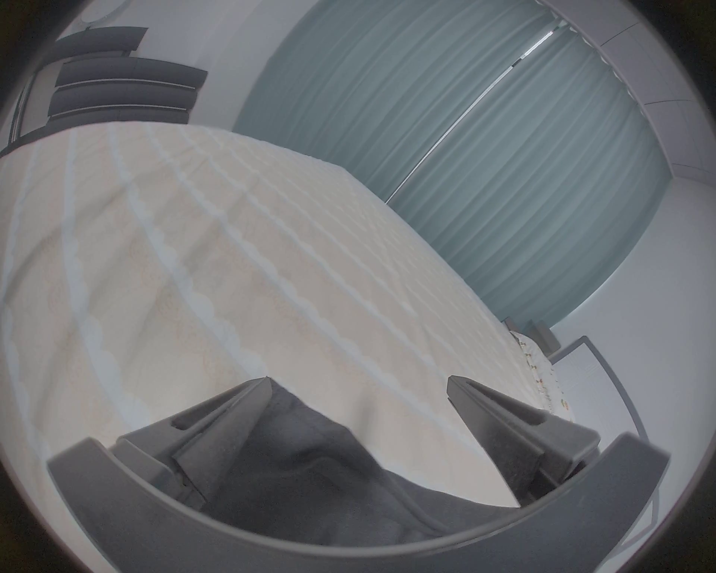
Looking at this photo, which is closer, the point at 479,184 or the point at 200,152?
the point at 200,152

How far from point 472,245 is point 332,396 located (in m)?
1.382

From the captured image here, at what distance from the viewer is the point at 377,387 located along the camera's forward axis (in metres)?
0.168

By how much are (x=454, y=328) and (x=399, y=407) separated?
28.8 cm

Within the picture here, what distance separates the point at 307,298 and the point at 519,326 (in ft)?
5.950

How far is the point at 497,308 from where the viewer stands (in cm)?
130.4

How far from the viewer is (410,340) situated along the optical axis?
0.843 feet

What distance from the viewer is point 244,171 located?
28.3 centimetres

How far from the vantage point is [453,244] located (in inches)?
48.65

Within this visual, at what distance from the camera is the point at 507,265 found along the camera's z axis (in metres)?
1.158

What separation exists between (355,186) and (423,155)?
2.114ft

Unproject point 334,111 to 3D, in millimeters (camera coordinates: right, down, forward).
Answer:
(-162, -1249, 1083)

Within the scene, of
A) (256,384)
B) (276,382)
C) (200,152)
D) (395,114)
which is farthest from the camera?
(395,114)

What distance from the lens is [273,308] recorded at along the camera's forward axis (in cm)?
15.7

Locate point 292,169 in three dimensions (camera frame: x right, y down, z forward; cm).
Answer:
(-16.8, -30.1, 44.1)

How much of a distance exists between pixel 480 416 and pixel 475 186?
4.554 feet

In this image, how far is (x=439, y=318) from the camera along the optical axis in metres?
0.377

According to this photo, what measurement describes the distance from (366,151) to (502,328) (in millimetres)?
1406

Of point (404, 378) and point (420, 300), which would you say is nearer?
point (404, 378)

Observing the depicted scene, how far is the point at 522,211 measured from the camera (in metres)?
0.985

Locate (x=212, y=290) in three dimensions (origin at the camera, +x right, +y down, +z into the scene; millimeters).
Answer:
(-113, 4, 129)

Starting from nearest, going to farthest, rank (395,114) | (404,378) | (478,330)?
(404,378) < (478,330) < (395,114)
